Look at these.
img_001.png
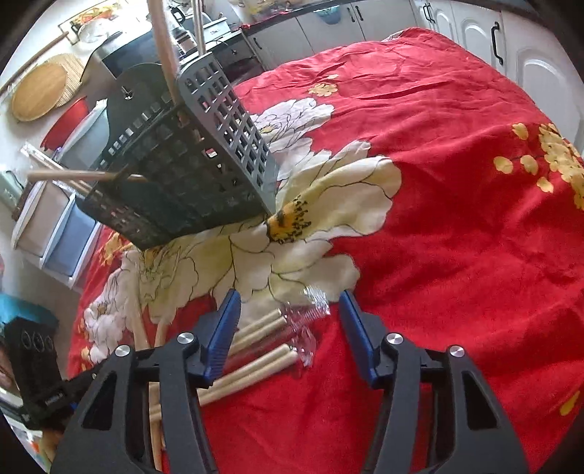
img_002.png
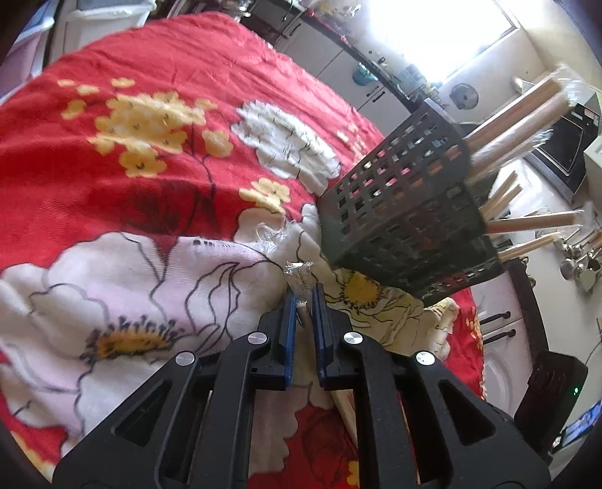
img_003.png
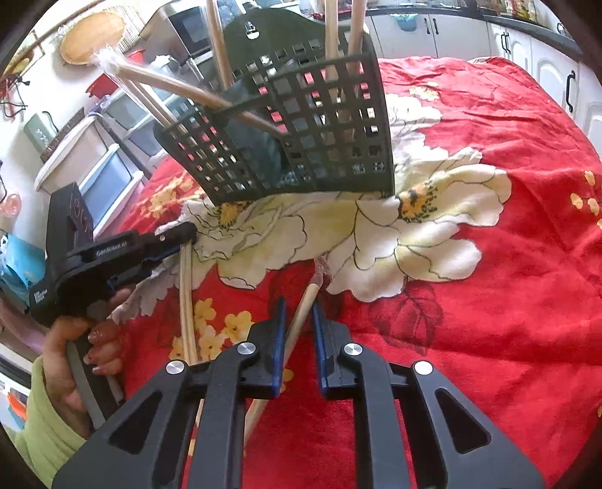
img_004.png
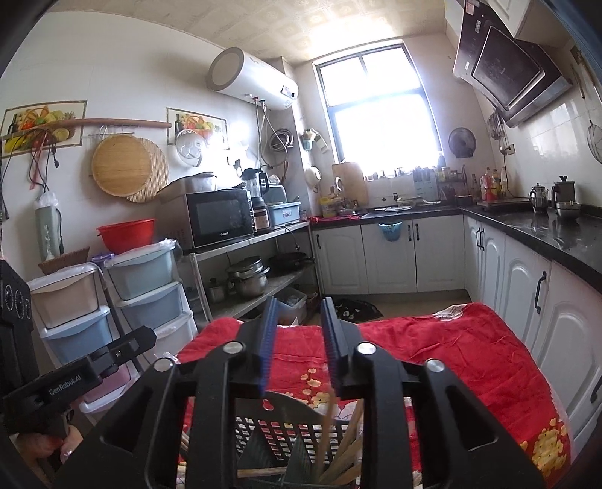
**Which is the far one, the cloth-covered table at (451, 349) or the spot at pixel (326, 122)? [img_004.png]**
The spot at pixel (326, 122)

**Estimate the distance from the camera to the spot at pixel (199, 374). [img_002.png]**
6 centimetres

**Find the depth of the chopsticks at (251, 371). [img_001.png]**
11 centimetres

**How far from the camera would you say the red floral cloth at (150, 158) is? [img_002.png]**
10 centimetres

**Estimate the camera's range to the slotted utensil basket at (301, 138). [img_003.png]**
14 centimetres

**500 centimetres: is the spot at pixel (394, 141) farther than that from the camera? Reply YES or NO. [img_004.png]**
NO

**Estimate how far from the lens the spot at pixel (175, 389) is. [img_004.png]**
6 centimetres

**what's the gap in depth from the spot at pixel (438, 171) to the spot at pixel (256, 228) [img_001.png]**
4 centimetres

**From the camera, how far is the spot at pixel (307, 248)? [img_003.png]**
15 centimetres

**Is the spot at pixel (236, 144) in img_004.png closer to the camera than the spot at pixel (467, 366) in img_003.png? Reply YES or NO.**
NO

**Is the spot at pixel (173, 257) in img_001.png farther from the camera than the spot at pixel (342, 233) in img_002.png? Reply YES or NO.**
YES

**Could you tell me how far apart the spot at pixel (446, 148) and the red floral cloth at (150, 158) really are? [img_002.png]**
16 centimetres

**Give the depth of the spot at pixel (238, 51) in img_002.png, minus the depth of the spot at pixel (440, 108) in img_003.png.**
6 centimetres

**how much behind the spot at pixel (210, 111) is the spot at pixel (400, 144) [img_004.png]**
51 centimetres

